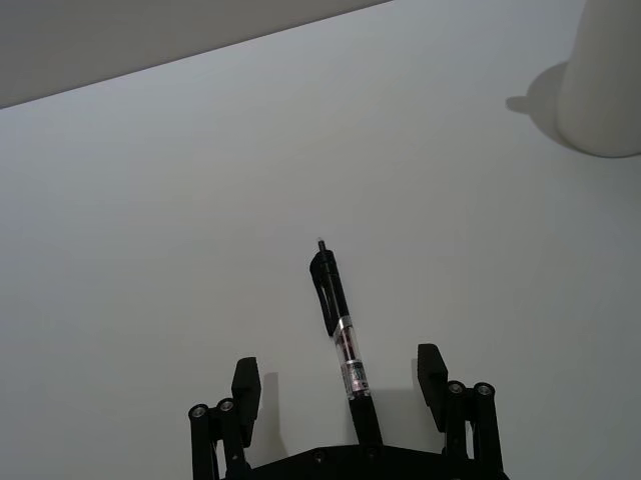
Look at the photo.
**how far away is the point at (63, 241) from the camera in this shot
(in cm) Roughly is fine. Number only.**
27

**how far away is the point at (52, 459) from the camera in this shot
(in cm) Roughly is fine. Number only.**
20

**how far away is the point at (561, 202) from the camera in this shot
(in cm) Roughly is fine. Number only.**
23

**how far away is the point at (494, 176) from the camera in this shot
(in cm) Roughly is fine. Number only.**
24

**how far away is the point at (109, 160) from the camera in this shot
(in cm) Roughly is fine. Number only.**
30

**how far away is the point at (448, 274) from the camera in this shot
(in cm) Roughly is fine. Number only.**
22

